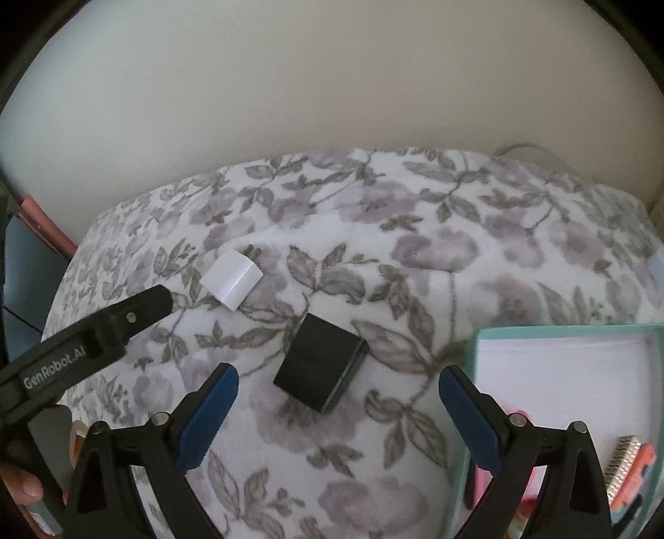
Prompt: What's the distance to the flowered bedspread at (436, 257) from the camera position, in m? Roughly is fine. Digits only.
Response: 0.19

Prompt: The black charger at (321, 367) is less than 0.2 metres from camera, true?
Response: Yes.

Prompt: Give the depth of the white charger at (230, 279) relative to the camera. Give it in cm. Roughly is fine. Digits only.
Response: 19

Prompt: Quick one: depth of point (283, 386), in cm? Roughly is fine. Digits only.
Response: 14

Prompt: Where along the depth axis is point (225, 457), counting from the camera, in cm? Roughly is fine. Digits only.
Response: 15

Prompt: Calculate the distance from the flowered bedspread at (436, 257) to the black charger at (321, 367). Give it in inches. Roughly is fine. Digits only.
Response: 5

